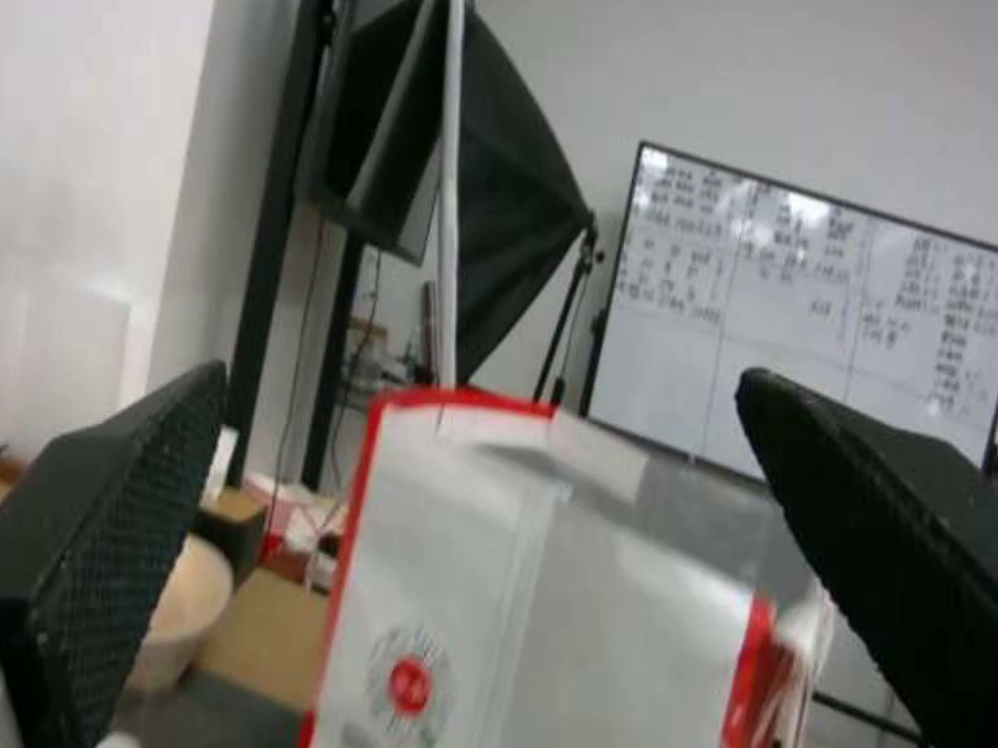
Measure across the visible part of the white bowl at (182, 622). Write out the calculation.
Actual size ≈ 15.1 cm
Edges: (151, 690), (216, 550)
Size in the image = √((216 - 151)² + (690 - 550)²) = 154 px
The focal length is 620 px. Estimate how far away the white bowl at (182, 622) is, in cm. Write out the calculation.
Distance = focal length × actual size / size in the image = 620 × 15.1 / 154 = 60.8 cm
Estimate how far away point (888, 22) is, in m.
2.363
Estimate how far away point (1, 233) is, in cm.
88.4
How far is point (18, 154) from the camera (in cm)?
87.6
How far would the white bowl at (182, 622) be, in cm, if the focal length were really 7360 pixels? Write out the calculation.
Distance = focal length × actual size / size in the image = 7360 × 15.1 / 154 = 721.7 cm
